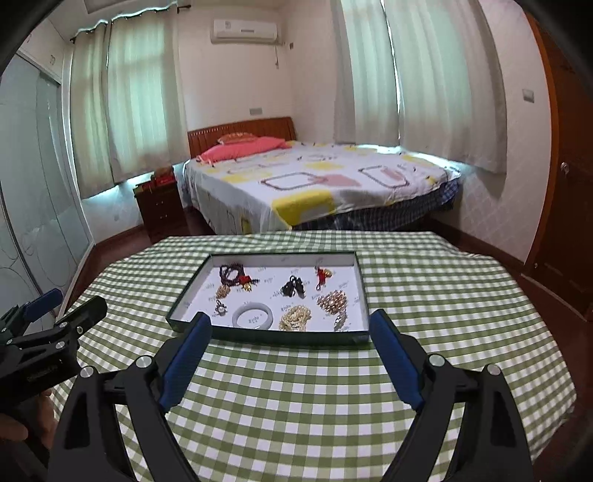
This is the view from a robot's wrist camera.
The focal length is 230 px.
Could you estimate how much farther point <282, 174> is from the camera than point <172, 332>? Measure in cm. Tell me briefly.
66.6 cm farther.
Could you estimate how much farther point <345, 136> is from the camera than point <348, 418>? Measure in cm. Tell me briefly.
175.8 cm farther.
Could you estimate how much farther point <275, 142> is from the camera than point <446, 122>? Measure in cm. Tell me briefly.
113.7 cm farther.
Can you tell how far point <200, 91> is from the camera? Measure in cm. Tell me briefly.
198.7 cm, roughly.
